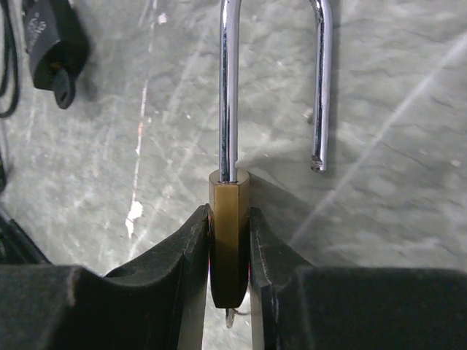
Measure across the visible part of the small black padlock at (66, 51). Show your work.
Actual span ≈ 4.6 cm
Opposite edges: (29, 55), (89, 50)
Span in the image = √((89 - 29)² + (55 - 50)²) = 60 px
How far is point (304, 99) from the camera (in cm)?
13.6
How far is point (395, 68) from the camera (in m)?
0.113
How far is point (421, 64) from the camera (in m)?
0.108
